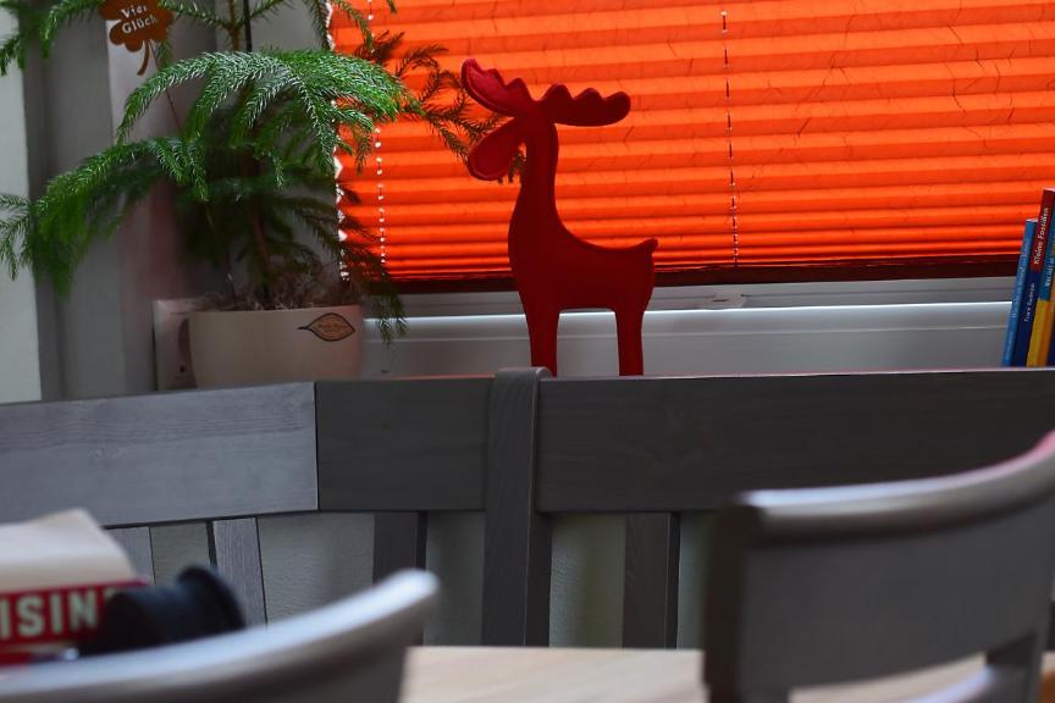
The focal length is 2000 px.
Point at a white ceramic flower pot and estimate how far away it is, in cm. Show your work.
Pixel: (276, 346)
Edge pixels: (191, 350), (363, 341)
Span in pixels = sqrt((363 - 191)^2 + (350 - 341)^2) = 172 px
True span ≈ 18.0 cm
Distance = focal length * true span / span in pixels = 2000 * 18.0 / 172 = 209.3 cm
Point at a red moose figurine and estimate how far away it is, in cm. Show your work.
Pixel: (541, 227)
Edge pixels: (471, 59), (622, 374)
Span in pixels = sqrt((622 - 471)^2 + (374 - 59)^2) = 349 px
True span ≈ 35.8 cm
Distance = focal length * true span / span in pixels = 2000 * 35.8 / 349 = 205.2 cm
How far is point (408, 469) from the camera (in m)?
1.916
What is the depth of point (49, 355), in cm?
214.1
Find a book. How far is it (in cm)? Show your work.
Pixel: (1017, 293)
Edge pixels: (1005, 365), (1031, 219)
Span in pixels = sqrt((1031 - 1005)^2 + (365 - 219)^2) = 148 px
True span ≈ 14.9 cm
Distance = focal length * true span / span in pixels = 2000 * 14.9 / 148 = 201.4 cm
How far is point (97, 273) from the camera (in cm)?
214.9
